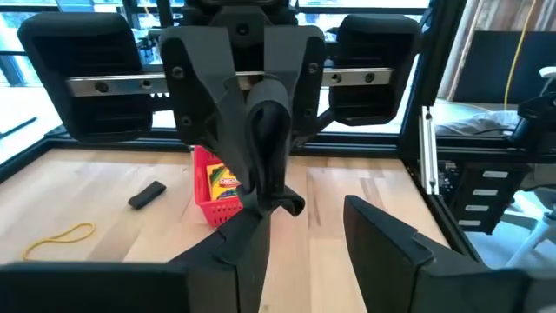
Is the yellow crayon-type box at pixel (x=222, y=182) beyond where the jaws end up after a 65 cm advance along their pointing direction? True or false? false
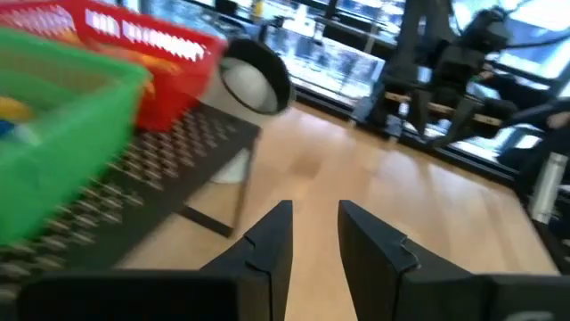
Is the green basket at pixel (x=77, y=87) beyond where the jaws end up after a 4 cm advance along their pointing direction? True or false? true
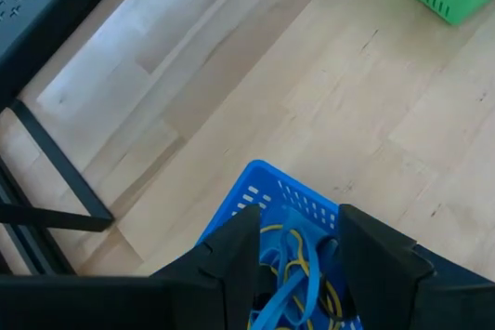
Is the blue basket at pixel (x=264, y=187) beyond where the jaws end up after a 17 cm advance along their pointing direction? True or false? false
